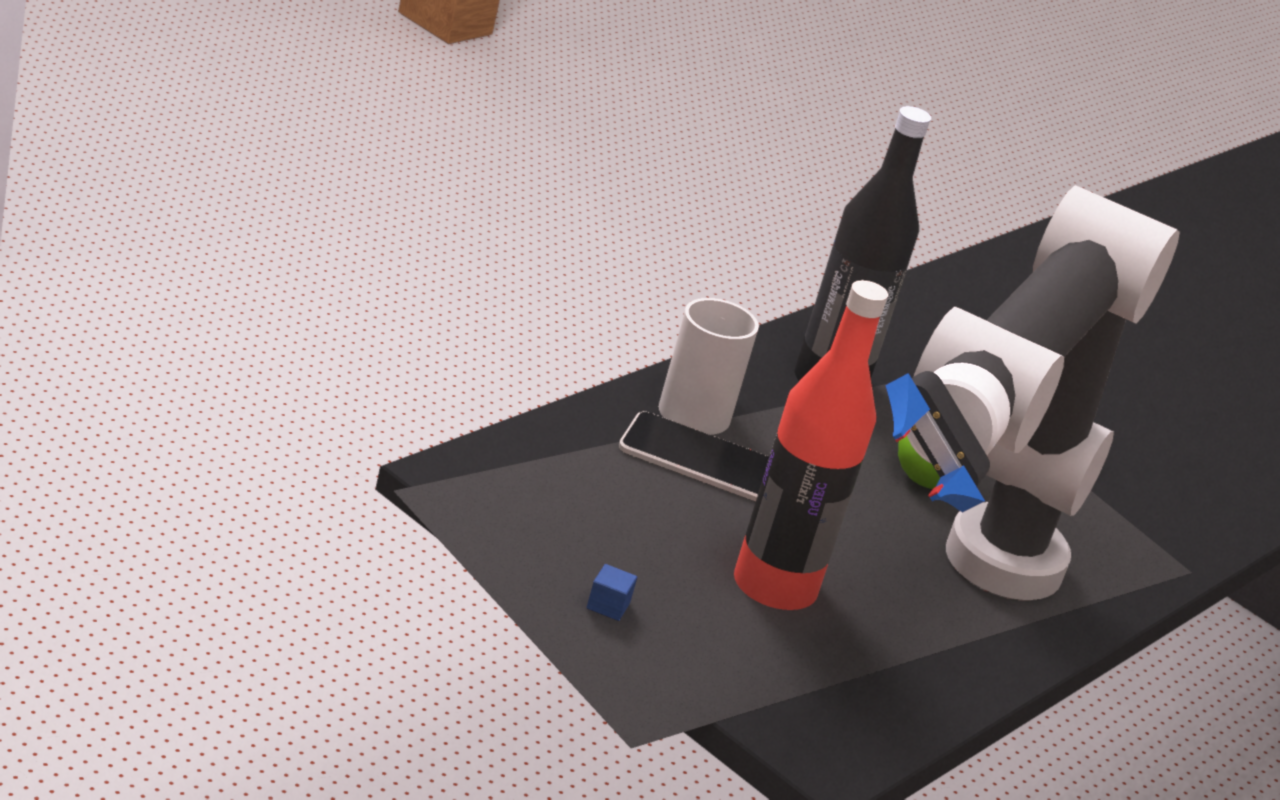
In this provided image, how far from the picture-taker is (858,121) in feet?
14.91

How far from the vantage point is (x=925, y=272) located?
2716mm

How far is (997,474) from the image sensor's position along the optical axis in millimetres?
2177

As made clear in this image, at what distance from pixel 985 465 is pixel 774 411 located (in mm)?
614

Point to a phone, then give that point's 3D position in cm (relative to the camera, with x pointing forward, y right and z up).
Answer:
(695, 454), at (227.6, 5.2, -5.1)

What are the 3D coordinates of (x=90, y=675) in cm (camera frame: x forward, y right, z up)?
(277.0, -62.1, -31.1)

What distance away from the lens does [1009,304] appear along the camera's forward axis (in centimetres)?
192.9

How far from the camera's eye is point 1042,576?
2.19 meters

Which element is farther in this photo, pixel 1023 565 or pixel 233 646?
pixel 233 646

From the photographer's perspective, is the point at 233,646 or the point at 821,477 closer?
the point at 821,477

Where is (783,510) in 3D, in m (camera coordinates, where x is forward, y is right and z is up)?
(2.066, 0.121, -0.093)

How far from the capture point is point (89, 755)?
2660 mm

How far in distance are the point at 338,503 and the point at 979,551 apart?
1.18 metres

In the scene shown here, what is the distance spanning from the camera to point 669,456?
7.424 feet

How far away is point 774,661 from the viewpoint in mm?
2049

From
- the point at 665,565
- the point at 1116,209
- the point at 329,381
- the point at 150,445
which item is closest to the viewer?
the point at 1116,209

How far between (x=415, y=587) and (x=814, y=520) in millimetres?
1076

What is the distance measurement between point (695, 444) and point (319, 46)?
2.19m

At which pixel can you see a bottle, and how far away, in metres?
(871,243), 2.345 metres
